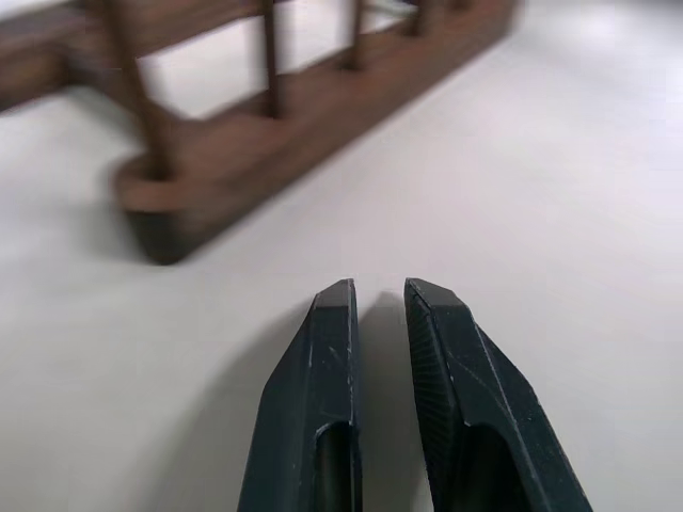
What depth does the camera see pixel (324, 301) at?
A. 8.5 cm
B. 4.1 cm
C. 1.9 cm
A
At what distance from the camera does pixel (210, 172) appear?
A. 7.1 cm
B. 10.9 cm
B
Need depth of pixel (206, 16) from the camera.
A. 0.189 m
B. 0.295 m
A
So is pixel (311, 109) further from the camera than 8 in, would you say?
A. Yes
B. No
B
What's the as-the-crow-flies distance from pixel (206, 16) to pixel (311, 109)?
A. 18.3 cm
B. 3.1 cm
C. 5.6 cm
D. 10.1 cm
D
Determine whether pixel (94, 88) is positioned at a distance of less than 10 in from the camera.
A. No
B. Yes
B
